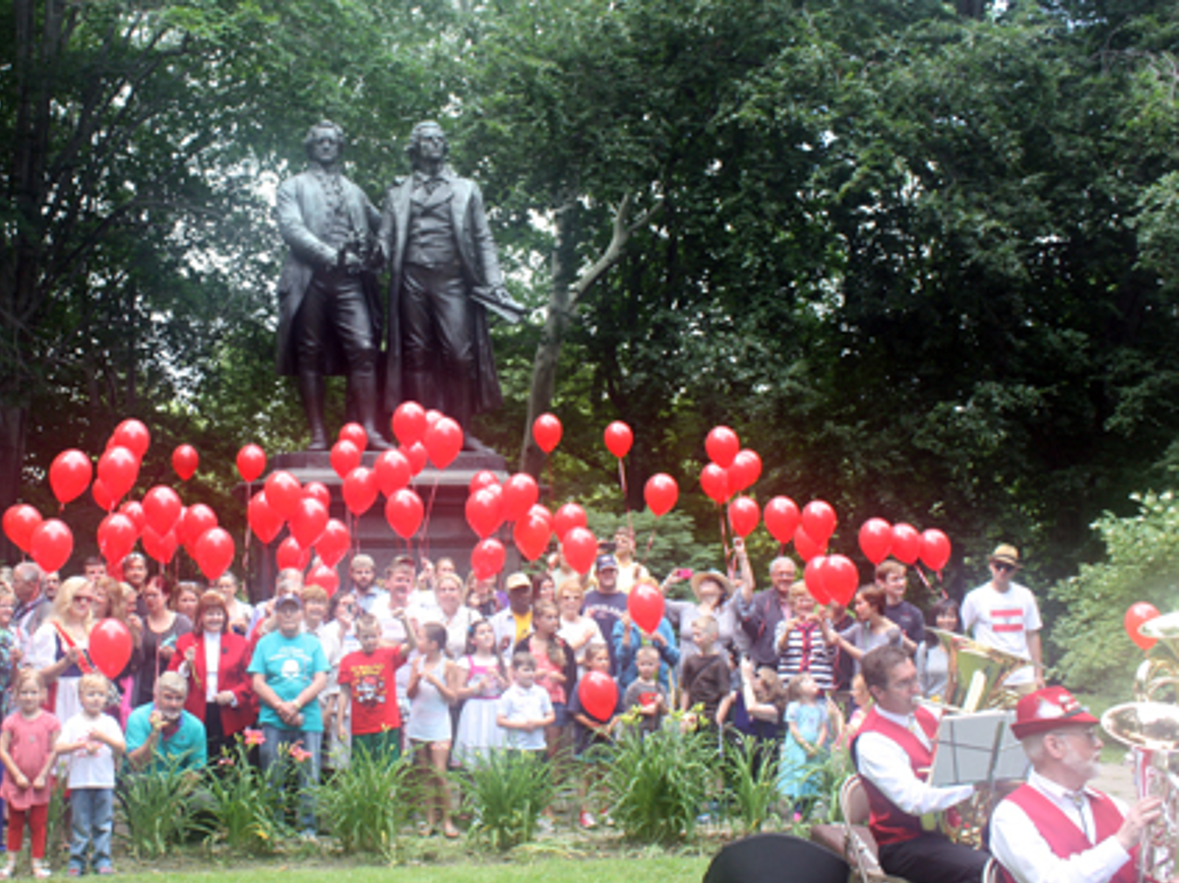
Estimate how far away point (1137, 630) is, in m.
9.082
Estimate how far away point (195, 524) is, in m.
10.164
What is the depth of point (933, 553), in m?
10.773
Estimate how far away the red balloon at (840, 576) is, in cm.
873.4
